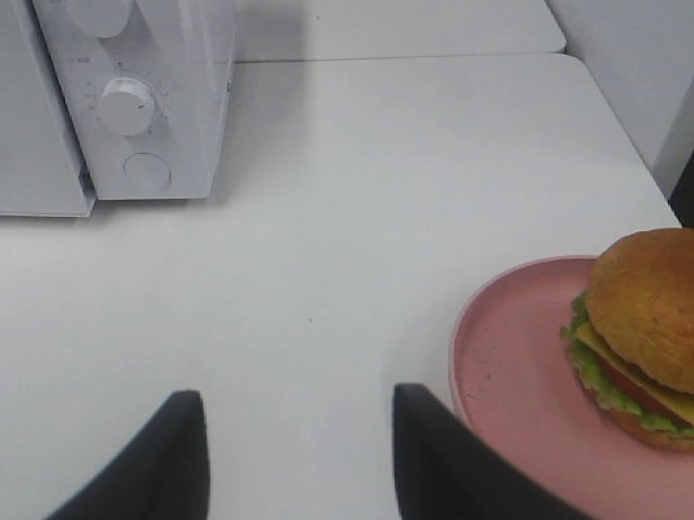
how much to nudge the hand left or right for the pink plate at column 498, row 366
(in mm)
Right: 139 millimeters
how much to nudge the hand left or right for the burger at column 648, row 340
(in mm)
Right: 187 millimeters
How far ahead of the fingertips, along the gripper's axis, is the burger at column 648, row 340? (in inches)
Roughly 7.6 inches
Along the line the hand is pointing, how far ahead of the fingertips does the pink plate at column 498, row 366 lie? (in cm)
Roughly 26.3 centimeters
